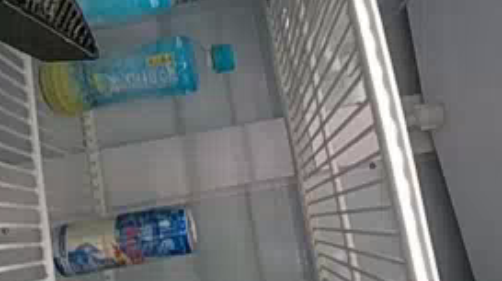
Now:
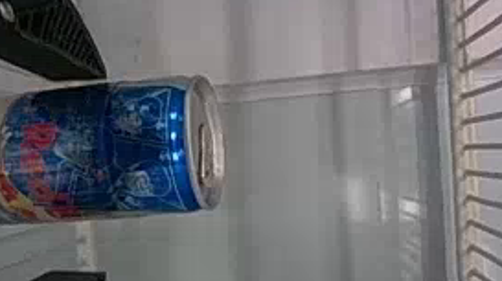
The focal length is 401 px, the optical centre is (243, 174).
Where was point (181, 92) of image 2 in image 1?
[181, 210]
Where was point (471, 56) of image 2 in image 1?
[306, 172]
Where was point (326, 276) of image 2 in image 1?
out of view
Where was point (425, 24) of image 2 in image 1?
[285, 156]
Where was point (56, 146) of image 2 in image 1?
[138, 233]
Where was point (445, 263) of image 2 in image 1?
[313, 278]
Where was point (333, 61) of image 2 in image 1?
[242, 178]
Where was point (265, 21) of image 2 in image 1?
[205, 159]
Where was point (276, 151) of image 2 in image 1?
[217, 227]
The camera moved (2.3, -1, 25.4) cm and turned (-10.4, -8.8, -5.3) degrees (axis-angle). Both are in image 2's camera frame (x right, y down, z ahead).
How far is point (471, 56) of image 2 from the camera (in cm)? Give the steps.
Match in image 1: (306, 172)
Lens distortion: small
Corrected for the turn = (306, 172) rotated by (10.4, 8.8, 5.3) degrees = (376, 106)
Shift in x = 376 − 471 = -95 px
Pixels from centre = 376 − 243 = 133 px
Depth = (focal length × move right − pixels from centre × move ahead) / shift = (401 × 2.3 − 133 × 25.4) / (-95) = (922.3 − 3378.2) / (-95) = -2455.9 / (-95) = 25.9 cm
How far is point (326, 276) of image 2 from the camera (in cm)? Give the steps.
Match in image 1: out of view, so can't triangulate
Estimated depth ≈ 30.3 cm
